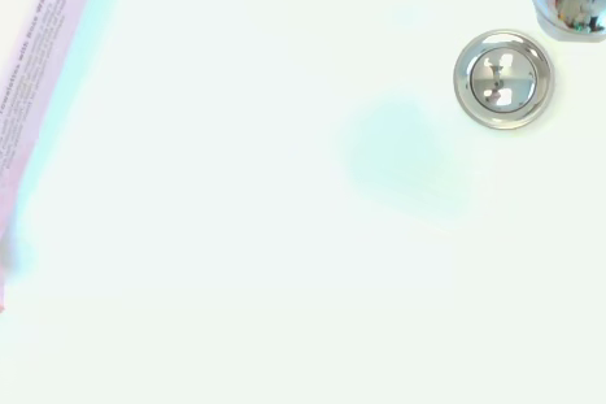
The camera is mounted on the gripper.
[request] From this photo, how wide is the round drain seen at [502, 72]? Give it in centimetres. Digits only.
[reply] 5.4
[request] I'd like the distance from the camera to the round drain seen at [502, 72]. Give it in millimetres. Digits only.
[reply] 438
